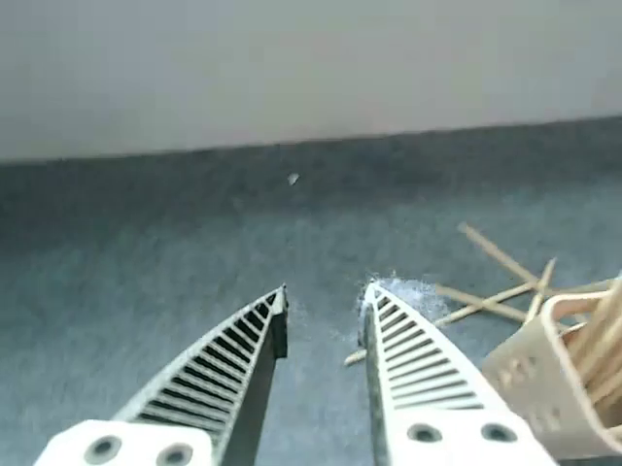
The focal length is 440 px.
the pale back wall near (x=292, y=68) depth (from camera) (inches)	16.3
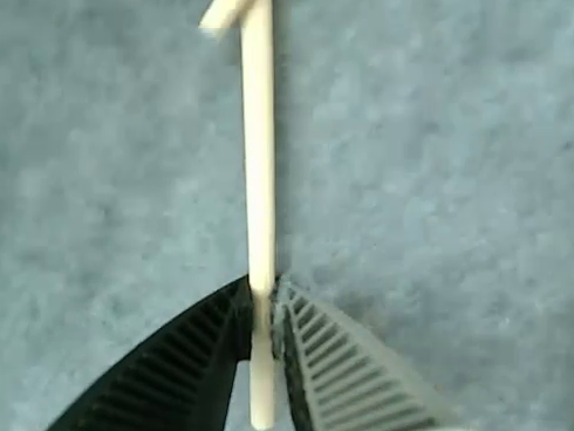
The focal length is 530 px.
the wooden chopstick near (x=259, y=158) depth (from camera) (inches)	4.2
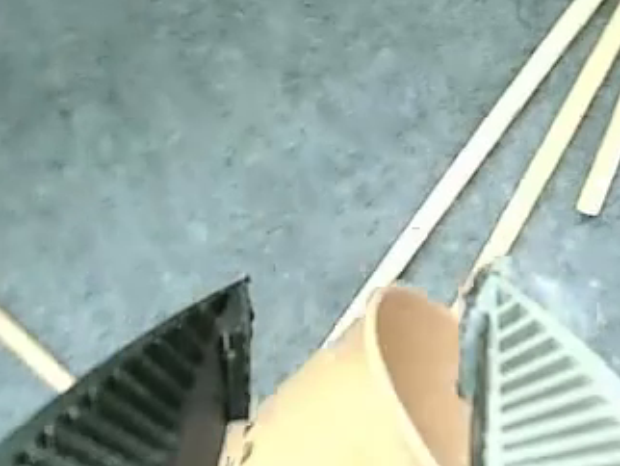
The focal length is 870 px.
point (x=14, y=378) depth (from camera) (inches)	10.1
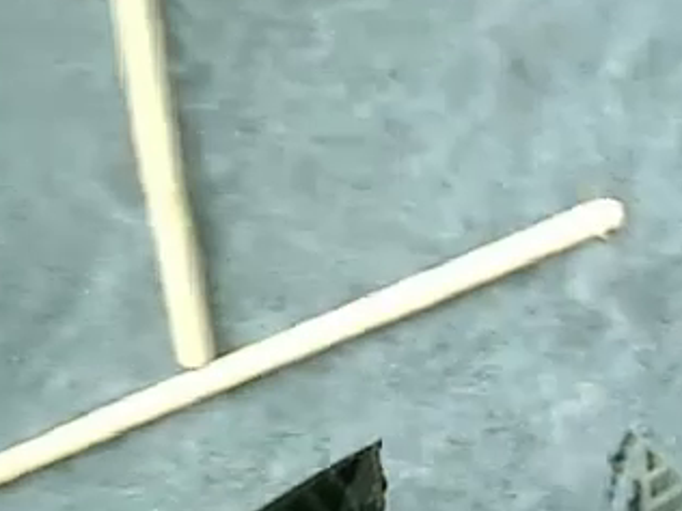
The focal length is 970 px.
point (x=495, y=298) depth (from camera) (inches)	6.9
